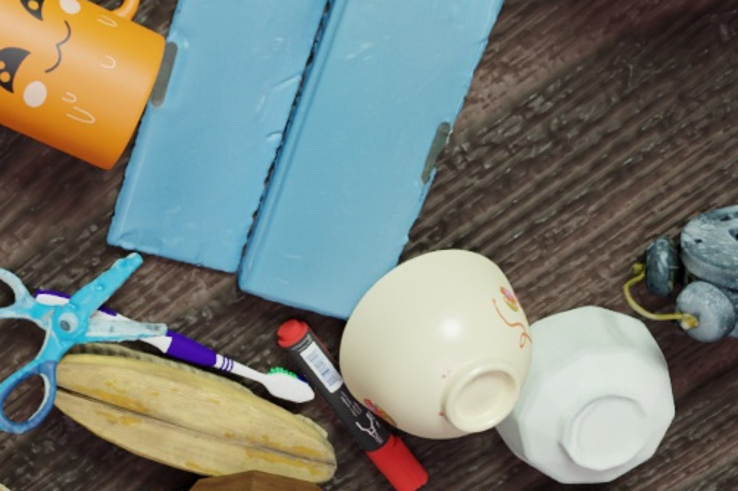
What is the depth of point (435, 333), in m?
0.769
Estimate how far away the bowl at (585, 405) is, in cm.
85.3
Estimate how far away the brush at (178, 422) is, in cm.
84.7
